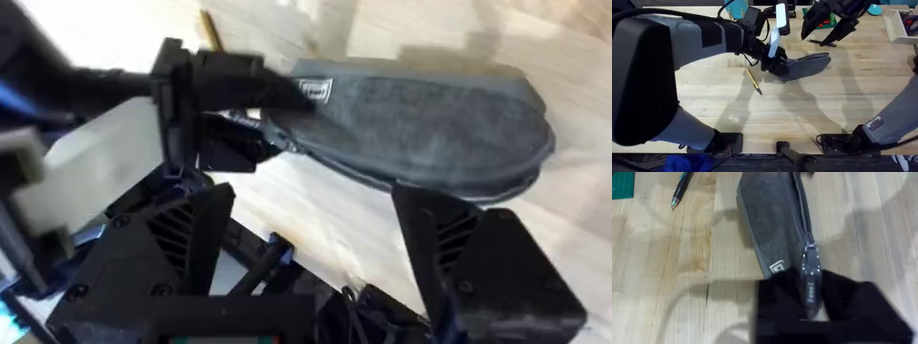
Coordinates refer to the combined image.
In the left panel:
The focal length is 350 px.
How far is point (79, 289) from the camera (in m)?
0.110
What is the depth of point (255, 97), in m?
0.273
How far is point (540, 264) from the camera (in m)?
0.113
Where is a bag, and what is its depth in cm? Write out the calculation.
Position in the image: (431, 124)
Edge pixels: (266, 112), (553, 146)
Size in pixels = sqrt((553 - 266)^2 + (146 - 112)^2) = 289 px
Physical size: about 20.6 cm
Distance from the camera = focal length * physical size / size in pixels = 350 * 20.6 / 289 = 24.9 cm
